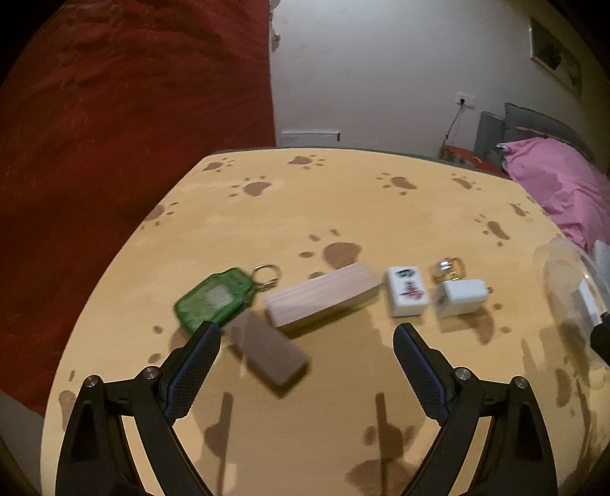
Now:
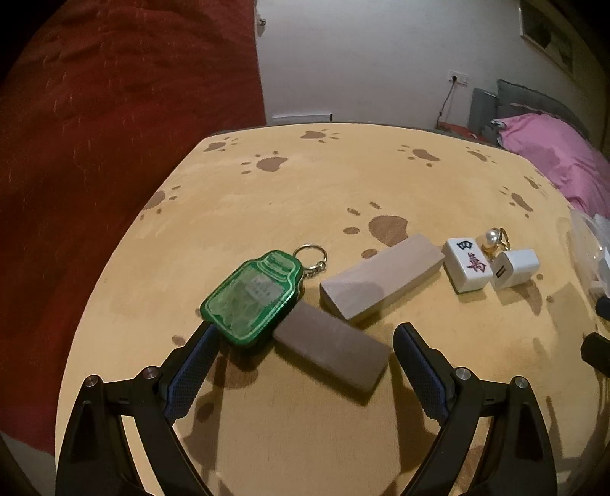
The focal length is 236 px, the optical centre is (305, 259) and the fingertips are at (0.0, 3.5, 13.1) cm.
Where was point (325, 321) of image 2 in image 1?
[262, 327]
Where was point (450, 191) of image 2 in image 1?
[417, 219]
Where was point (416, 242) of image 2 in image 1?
[356, 269]
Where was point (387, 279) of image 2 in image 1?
[318, 299]
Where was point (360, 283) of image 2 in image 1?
[295, 300]
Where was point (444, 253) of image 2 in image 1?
[384, 280]
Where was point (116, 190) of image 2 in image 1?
[122, 203]
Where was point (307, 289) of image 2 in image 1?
[259, 300]
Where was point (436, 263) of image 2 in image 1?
[371, 288]
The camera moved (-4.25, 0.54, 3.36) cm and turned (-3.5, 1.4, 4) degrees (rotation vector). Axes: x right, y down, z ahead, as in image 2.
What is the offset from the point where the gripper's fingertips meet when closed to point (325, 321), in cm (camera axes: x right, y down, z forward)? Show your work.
Match in image 1: (262, 327)
Lens distortion: small
Corrected for the turn = (262, 327) rotated by (3.5, -1.4, -4) degrees = (261, 315)
Shift in x = 261 - 325 = -64 px
Pixels from centre = 261 - 305 = -44 px
Depth = (focal length · move right - pixels from centre · move ahead) / shift = (236 · (-4.25) - (-44) · 3.36) / (-64) = (-1003 - (-147.84)) / (-64) = -855.16 / (-64) = 13.4 cm
Right of the camera = (x - centre x) · depth / focal length = (325 - 305) · 13.4 / 236 = 1.1 cm
Down from the camera = (y - centre y) · depth / focal length = (321 - 259) · 13.4 / 236 = 3.5 cm
Offset = (right, down, depth) - fingertips = (1.1, 3.5, 13.4) - (0.0, 3.5, 13.1) = (1.1, 0.0, 0.3) cm
Between the fingers? yes
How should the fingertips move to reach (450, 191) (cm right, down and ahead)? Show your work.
Match in image 1: (417, 219)
Lens distortion: too large to triangulate
Estimated depth ≈ 22.8 cm
Right of the camera ≈ 16.8 cm
Down from the camera ≈ -7.9 cm
Offset = (right, down, depth) - fingertips = (16.8, -7.9, 22.8) - (0.0, 3.5, 13.1) = (16.8, -11.4, 9.7) cm
Between the fingers? no
